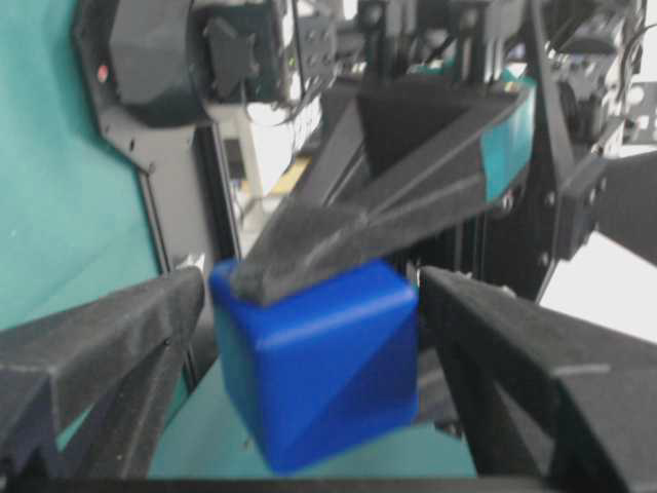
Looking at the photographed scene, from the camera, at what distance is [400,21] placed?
190mm

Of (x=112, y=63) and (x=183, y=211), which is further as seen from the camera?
(x=183, y=211)

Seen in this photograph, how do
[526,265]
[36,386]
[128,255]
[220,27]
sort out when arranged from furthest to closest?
[128,255] > [220,27] > [526,265] > [36,386]

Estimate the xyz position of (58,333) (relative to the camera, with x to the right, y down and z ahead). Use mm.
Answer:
(-41, 12, 104)

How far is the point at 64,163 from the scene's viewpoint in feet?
1.62

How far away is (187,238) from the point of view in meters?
0.67

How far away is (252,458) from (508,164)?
0.49 m

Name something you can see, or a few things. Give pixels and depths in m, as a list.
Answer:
- block (318, 361): 0.143 m

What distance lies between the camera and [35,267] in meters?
0.47

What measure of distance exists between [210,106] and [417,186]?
381 millimetres

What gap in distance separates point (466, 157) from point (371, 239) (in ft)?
0.11

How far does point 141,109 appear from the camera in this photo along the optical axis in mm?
518

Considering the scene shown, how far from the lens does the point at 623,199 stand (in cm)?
22.0

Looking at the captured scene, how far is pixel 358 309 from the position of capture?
0.475ft

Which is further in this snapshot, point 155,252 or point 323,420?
point 155,252

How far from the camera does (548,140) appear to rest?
19.7 cm

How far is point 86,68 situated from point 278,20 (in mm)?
143

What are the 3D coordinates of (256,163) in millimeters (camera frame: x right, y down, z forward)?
(-87, -121, 877)
